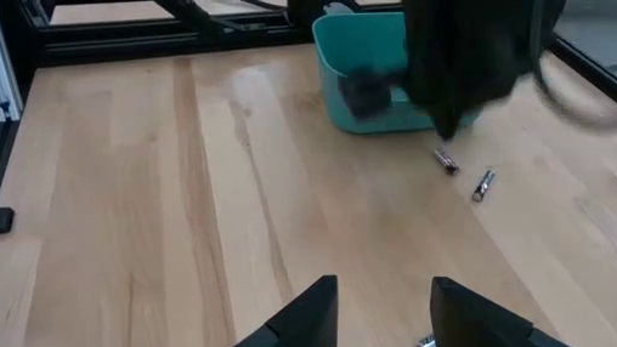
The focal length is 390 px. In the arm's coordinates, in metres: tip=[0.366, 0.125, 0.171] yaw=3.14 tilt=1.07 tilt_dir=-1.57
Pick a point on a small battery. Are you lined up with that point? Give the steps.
Small battery: pixel (481, 192)
Spot straight below the gripper: below the image
Offset right in the image ≈ 0.120 m
Offset up in the image ≈ 0.222 m
Image right, in the arm's axes = (cos(yaw), sin(yaw)) = (cos(3.14), sin(3.14)) = (-1.000, 0.002)
Image up, in the arm's axes = (-sin(yaw), cos(yaw)) = (-0.002, -1.000)
Move = offset right · image right + offset up · image up = 0.120 · (-1.000, 0.002) + 0.222 · (-0.002, -1.000) = (-0.120, -0.222) m
Goal = tip + move = (0.366, 0.125) + (-0.120, -0.222) = (0.246, -0.097) m
Distance to move = √((-0.120)² + (-0.222)²) = 0.252 m
Lined up (within 0.02 m)? 0.252 ≥ 0.02, so no
